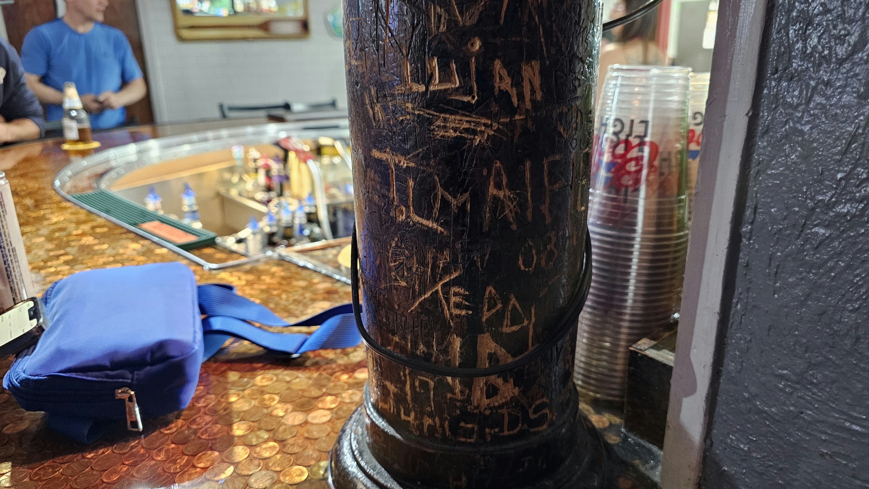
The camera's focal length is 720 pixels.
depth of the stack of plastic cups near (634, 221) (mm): 938
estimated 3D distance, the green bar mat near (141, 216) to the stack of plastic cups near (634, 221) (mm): 1283
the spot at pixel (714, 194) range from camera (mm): 803
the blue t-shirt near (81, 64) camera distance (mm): 3758
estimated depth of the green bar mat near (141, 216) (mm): 1768
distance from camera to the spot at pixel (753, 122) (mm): 771
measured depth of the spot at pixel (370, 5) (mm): 760
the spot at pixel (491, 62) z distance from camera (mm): 747
